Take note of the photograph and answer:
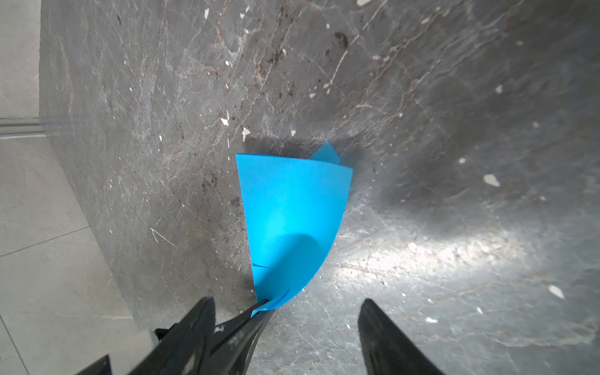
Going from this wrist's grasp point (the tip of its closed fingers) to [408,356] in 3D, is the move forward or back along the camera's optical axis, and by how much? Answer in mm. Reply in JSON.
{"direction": "back", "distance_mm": 33}

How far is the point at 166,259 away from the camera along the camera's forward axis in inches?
12.88

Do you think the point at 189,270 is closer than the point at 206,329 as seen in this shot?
No

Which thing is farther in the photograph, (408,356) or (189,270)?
(189,270)

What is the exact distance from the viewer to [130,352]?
4.63 inches

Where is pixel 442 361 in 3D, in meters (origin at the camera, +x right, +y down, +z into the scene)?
(0.101, 0.105, 0.136)

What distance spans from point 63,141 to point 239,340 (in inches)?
22.48

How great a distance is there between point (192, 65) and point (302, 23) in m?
0.110

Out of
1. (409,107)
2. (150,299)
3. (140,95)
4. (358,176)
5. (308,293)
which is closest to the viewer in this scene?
(409,107)

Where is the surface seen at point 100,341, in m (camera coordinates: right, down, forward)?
(-0.483, 0.372, 0.544)

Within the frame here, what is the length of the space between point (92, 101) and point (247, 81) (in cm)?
31.5

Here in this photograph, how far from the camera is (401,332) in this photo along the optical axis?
0.070 metres

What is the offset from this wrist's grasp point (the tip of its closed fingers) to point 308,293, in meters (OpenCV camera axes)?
(0.020, 0.036, 0.089)

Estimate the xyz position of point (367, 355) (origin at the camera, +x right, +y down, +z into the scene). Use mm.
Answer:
(32, 63, 84)

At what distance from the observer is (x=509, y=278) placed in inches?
4.19

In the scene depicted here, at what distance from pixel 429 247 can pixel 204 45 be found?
8.38 inches

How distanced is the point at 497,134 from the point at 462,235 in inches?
1.95

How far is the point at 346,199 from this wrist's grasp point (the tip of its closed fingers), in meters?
0.076

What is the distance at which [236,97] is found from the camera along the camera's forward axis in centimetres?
17.0

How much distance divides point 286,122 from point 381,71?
0.066 metres

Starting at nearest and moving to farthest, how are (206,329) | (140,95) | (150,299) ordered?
(206,329) → (140,95) → (150,299)

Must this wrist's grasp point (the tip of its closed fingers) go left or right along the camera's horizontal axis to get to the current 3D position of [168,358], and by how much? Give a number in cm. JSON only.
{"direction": "left", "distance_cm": 3.4}

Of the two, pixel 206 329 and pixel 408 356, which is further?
pixel 206 329

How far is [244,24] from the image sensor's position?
14.9cm

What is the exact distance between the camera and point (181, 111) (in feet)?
0.693

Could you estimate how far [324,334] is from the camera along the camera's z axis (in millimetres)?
187

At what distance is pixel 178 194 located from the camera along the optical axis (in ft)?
0.845
